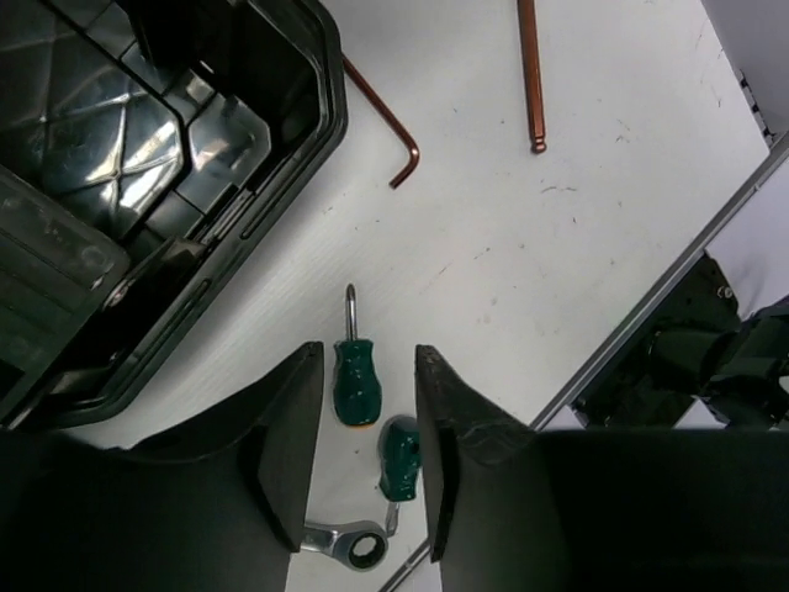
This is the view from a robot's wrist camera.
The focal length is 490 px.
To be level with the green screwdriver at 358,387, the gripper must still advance 7.9 cm.
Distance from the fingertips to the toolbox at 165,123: 22.6 cm.
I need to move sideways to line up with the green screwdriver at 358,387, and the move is 1.3 cm to the left.
